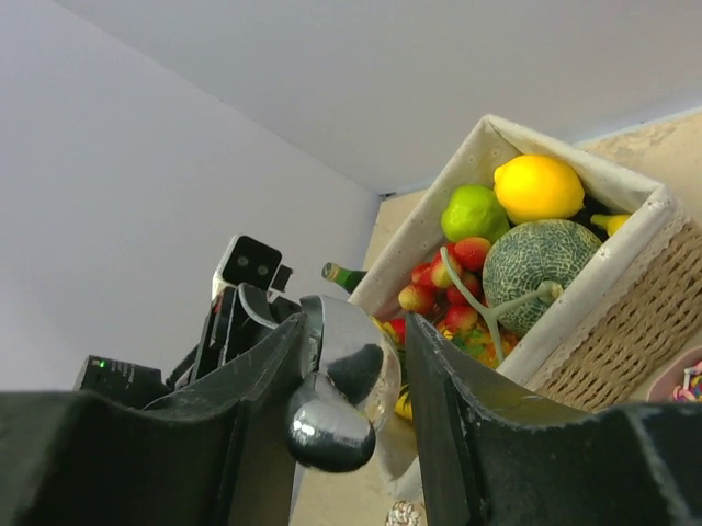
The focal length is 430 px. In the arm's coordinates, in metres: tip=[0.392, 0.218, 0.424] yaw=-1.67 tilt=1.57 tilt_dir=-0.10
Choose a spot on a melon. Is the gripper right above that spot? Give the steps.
Melon: pixel (538, 252)
Where the gripper would land: (375, 330)
Gap right in the image ≈ -0.022 m, ignoring height (the point only appears right of the landing spot because of the viewpoint)
Gap up in the image ≈ 0.175 m
Image right, in the arm's axes = (cos(yaw), sin(yaw)) = (cos(-1.67), sin(-1.67)) = (-0.099, -0.995)
Image up, in the arm's axes = (-sin(yaw), cos(yaw)) = (0.995, -0.099)
Move = gap right × image right + gap up × image up = -0.022 × (-0.099, -0.995) + 0.175 × (0.995, -0.099) = (0.176, 0.005) m
New position = tip + move = (0.392, 0.218) + (0.176, 0.005) = (0.568, 0.223) m
Distance to move = √(0.176² + 0.005²) = 0.176 m
Lined up (within 0.02 m)? 0.176 ≥ 0.02, so no
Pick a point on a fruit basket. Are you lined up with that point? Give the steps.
Fruit basket: pixel (630, 309)
Where the gripper would land: (375, 330)
Gap right in the image ≈ 0.010 m
Gap up in the image ≈ 0.125 m
Image right, in the arm's axes = (cos(yaw), sin(yaw)) = (cos(-1.67), sin(-1.67)) = (-0.099, -0.995)
Image up, in the arm's axes = (-sin(yaw), cos(yaw)) = (0.995, -0.099)
Move = gap right × image right + gap up × image up = 0.010 × (-0.099, -0.995) + 0.125 × (0.995, -0.099) = (0.123, -0.022) m
New position = tip + move = (0.392, 0.218) + (0.123, -0.022) = (0.515, 0.196) m
Distance to move = √(0.123² + (-0.022)²) = 0.125 m
Lined up (within 0.02 m)? 0.125 ≥ 0.02, so no
